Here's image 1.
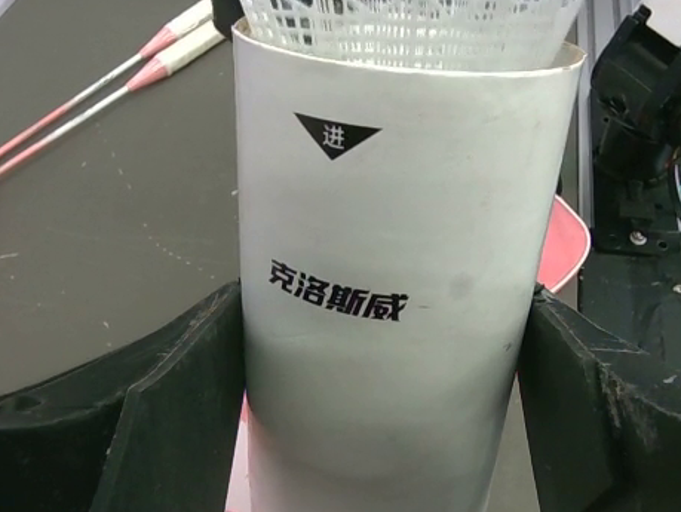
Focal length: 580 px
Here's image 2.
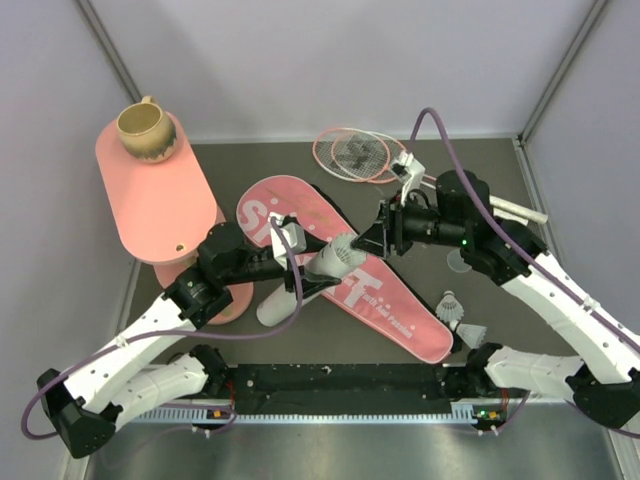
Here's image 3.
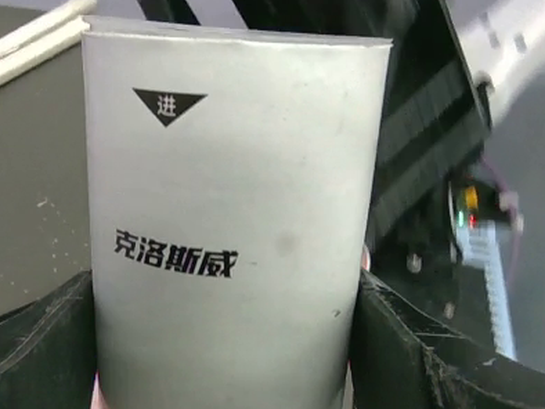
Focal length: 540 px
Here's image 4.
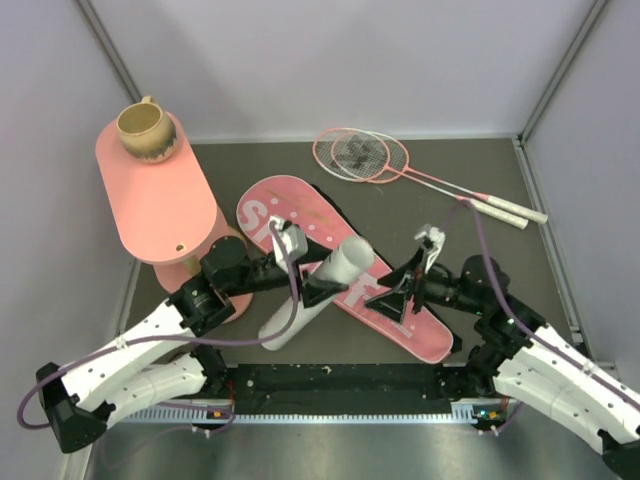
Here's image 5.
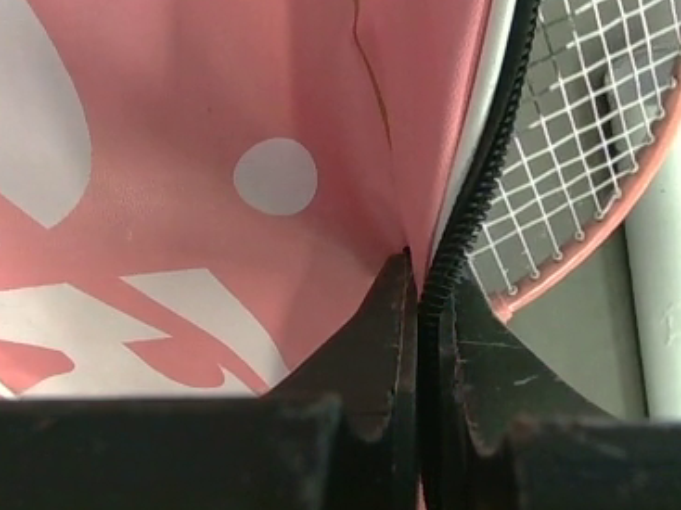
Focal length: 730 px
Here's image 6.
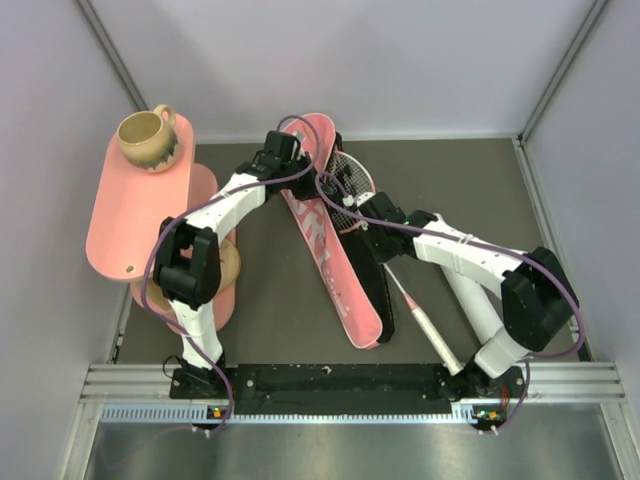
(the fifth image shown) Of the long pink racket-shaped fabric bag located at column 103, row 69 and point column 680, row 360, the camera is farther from point column 680, row 360.
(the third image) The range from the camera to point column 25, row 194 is fifty-two centimetres.
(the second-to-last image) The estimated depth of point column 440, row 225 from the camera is eleven centimetres.
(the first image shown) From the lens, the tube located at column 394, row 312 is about ten centimetres away.
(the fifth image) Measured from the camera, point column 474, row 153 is eleven centimetres away.
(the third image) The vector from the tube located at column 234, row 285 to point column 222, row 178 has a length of two centimetres.
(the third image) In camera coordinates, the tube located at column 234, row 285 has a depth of ten centimetres.
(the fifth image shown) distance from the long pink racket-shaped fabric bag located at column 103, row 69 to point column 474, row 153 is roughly thirteen centimetres
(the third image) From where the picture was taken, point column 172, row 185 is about ten centimetres away.
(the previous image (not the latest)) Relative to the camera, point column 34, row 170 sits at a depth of twenty-one centimetres.
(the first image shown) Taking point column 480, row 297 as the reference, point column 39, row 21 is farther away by sixty-three centimetres.
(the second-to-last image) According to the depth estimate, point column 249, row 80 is nineteen centimetres from the camera.
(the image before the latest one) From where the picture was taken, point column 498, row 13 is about eleven centimetres away.
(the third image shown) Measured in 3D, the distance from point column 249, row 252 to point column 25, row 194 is forty-eight centimetres.
